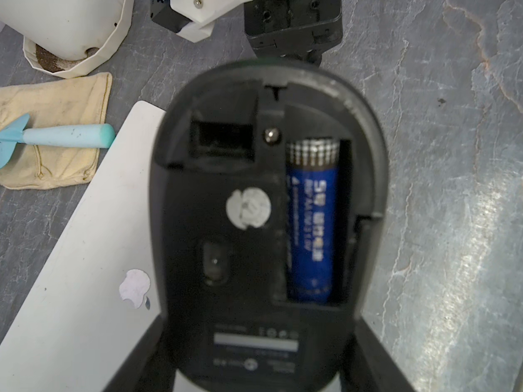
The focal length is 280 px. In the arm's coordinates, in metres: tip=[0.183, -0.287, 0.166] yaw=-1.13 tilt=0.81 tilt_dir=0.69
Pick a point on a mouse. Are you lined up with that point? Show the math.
Mouse: at (268, 199)
Where the gripper would land, going straight down: (250, 327)
Error right in the picture ≈ 0.015 m
Error up in the picture ≈ 0.033 m
Picture right, in the arm's axes = (cos(yaw), sin(yaw)) = (cos(-1.13), sin(-1.13)) = (0.427, -0.904)
Picture up, in the arm's axes = (-sin(yaw), cos(yaw)) = (0.904, 0.427)
Move = error right * picture right + error up * picture up = 0.015 * (0.427, -0.904) + 0.033 * (0.904, 0.427) = (0.036, 0.001) m
Goal = tip + move = (0.183, -0.287) + (0.036, 0.001) = (0.219, -0.286) m
Distance to move = sqrt(0.036^2 + 0.001^2) = 0.036 m
Lined up (within 0.02 m)? 0.036 >= 0.02, so no
